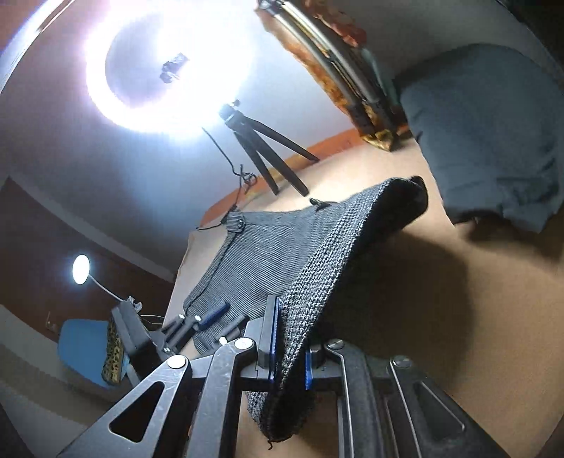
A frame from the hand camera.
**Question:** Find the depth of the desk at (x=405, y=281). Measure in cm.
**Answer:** 18.0 centimetres

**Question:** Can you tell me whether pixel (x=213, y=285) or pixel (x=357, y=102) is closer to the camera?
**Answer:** Pixel (x=357, y=102)

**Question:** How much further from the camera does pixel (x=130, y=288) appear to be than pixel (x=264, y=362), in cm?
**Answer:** 128.8 centimetres

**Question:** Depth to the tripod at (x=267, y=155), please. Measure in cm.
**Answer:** 31.8 centimetres

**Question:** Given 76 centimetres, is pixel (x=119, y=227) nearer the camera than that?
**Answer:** No

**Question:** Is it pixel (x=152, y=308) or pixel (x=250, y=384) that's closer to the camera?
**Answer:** Pixel (x=250, y=384)

